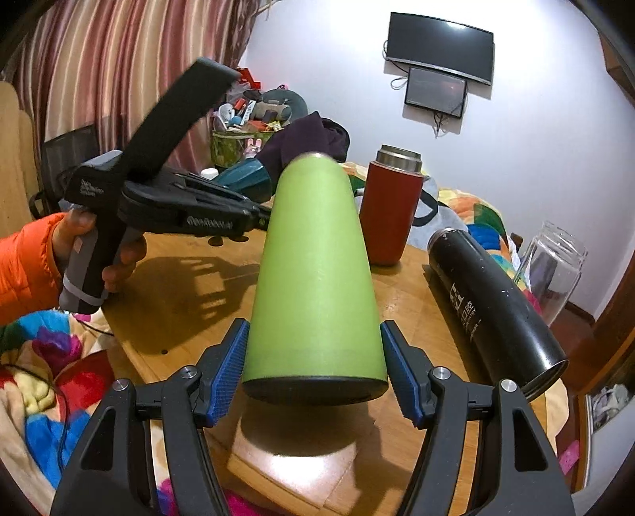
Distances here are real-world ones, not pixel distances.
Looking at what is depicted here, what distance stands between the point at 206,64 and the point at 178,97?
23mm

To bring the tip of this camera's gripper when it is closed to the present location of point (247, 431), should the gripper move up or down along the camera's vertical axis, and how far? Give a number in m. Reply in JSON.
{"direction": "down", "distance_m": 0.053}

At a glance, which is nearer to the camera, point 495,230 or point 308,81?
point 495,230

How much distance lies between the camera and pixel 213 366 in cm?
7.8

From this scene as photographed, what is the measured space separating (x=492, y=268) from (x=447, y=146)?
161.3 cm

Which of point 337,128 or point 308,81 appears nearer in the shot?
point 337,128

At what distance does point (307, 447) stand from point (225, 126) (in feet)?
6.838

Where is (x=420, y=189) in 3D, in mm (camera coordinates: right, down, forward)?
(111, -76, 227)

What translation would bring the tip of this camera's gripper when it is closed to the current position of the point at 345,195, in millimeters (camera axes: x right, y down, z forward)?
(21, -82, 30)

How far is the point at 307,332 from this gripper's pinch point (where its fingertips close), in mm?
42

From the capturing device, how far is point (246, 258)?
9.82 inches

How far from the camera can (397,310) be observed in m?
0.209

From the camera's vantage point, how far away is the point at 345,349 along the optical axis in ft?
0.279

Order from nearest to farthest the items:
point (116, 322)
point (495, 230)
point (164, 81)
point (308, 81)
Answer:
point (116, 322) → point (495, 230) → point (164, 81) → point (308, 81)

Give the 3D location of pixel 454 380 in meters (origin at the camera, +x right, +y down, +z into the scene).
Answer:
(0.048, 0.040, 0.066)

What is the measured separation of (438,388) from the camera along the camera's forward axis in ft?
0.215

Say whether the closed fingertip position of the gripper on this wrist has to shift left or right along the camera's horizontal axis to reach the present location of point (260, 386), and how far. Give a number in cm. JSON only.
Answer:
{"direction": "left", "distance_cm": 2.1}

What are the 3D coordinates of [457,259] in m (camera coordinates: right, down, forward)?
(0.141, -0.003, 0.208)

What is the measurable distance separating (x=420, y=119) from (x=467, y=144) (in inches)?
14.45

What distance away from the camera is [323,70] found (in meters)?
1.489

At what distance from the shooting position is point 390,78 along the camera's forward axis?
4.278ft

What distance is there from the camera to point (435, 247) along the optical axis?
24.8 centimetres

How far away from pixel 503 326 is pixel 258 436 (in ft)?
0.568

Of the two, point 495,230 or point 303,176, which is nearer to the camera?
point 303,176

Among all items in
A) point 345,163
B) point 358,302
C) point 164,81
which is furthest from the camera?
point 164,81

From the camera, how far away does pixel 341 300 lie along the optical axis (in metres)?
0.099

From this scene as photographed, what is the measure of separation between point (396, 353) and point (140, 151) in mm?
158
